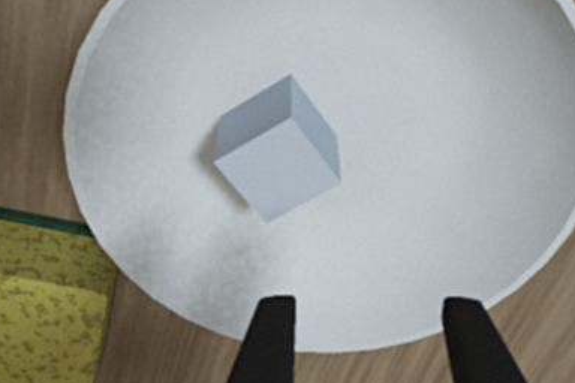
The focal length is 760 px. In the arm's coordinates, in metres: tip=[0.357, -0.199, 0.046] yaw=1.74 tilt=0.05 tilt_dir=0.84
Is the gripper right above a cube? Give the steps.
Cube: at (277, 150)
Going straight down, the gripper lands at: (337, 47)
Error right in the image ≈ -0.018 m
Error up in the image ≈ -0.019 m
Image right, in the arm's axes = (cos(yaw), sin(yaw)) = (cos(1.74), sin(1.74)) = (-0.168, 0.986)
Image up, in the arm's axes = (-sin(yaw), cos(yaw)) = (-0.986, -0.168)
Move = error right · image right + error up · image up = -0.018 · (-0.168, 0.986) + (-0.019) · (-0.986, -0.168) = (0.022, -0.015) m
Target = tip + move = (0.357, -0.199) + (0.022, -0.015) = (0.379, -0.214) m
Length of the move = √(0.022² + (-0.015)²) = 0.027 m
Lined up (within 0.02 m)? 0.027 ≥ 0.02, so no
